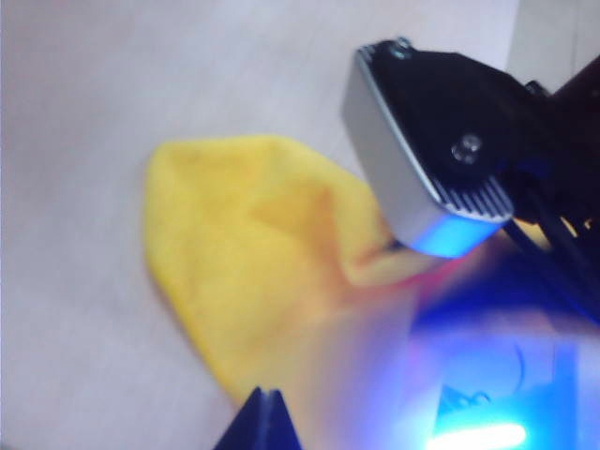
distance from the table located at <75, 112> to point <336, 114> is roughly 18.7 centimeters
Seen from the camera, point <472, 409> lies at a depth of 24.4 centimeters.
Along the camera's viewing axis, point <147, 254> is 25.0 centimeters out.
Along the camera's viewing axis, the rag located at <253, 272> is 25.0 centimeters out.
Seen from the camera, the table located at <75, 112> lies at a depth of 27.5 centimeters.
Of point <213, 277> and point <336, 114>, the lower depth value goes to point <213, 277>.
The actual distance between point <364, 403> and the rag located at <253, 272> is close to 9.5 centimeters.
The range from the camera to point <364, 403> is 23.3 centimeters.
